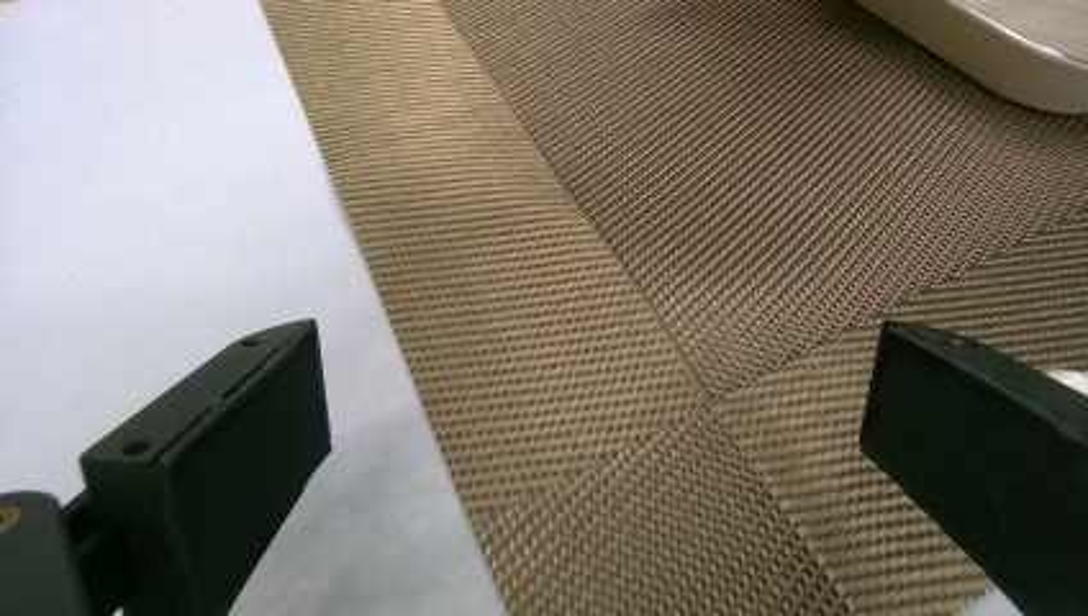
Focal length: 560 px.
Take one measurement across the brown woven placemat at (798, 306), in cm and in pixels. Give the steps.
Actual span: about 15.6 cm
Endpoints: (388, 306), (1071, 306)
Span in pixels = 1071 - 388 = 683 px
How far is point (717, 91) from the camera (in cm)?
16.1
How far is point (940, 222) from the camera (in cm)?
13.8
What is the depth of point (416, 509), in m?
0.104
